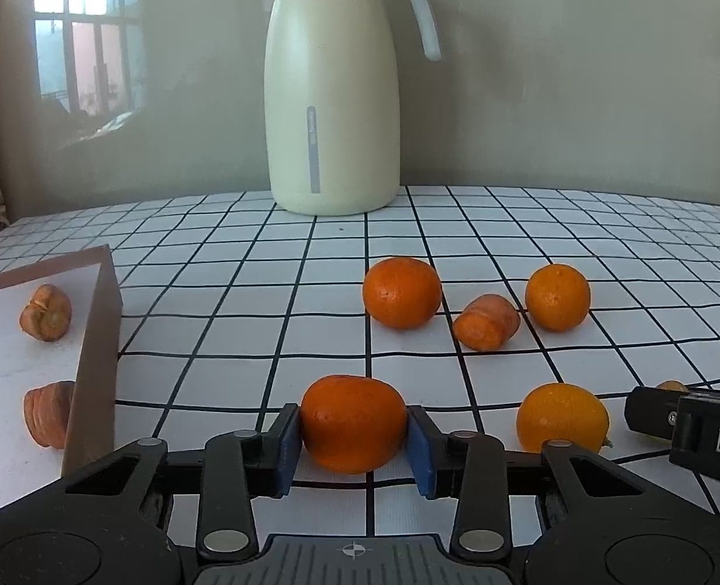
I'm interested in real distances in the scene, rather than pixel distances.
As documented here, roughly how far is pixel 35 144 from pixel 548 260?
0.68 m

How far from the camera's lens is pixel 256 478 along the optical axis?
96 millimetres

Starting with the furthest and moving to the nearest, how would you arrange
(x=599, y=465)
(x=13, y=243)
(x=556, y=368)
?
(x=13, y=243) → (x=556, y=368) → (x=599, y=465)

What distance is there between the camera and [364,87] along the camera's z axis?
0.36m

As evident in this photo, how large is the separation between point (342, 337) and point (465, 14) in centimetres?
42.2

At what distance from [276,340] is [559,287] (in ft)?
0.51

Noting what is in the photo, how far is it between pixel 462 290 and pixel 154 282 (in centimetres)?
21.9

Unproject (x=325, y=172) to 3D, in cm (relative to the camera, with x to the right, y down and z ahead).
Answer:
(-3.1, -10.7, 37.7)

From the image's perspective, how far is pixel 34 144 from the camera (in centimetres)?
48.7

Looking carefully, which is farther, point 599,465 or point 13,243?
point 13,243

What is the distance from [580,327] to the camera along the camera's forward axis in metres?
0.23

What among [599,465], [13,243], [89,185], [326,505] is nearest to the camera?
[599,465]

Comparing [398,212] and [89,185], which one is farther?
[89,185]

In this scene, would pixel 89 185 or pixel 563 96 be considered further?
pixel 89 185

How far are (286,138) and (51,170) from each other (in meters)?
0.41

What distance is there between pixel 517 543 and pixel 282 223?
0.33 meters

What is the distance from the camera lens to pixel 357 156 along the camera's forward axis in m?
0.38

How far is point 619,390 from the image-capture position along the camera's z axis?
184 mm

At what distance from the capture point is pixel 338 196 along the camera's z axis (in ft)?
1.28

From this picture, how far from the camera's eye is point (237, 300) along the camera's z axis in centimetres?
27.1

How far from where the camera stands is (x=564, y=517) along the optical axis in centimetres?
6.4

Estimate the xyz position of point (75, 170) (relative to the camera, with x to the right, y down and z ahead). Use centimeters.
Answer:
(-40.5, -18.0, 50.9)

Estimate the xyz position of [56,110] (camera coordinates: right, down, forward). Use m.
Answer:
(-0.428, -0.264, 0.467)
